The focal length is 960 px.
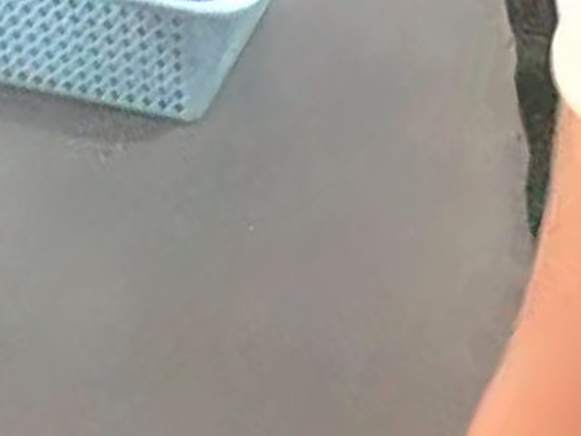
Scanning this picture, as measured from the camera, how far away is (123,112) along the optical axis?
0.764m

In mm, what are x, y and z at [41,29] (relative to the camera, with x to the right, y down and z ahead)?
(-193, -146, 728)

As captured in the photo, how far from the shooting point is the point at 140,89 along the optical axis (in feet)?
2.452

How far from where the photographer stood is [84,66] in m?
0.744

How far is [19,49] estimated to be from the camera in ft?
2.454

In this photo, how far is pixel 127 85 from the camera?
0.748 metres

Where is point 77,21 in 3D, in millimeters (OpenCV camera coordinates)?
(-162, -150, 716)

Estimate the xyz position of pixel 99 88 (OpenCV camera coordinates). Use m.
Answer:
(-0.153, -0.104, 0.755)

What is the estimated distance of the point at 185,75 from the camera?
736mm

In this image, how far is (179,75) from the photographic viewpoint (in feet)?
2.409

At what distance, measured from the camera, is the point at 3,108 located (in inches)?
29.26

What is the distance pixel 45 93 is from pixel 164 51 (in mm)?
118

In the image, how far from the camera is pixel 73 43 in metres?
0.732
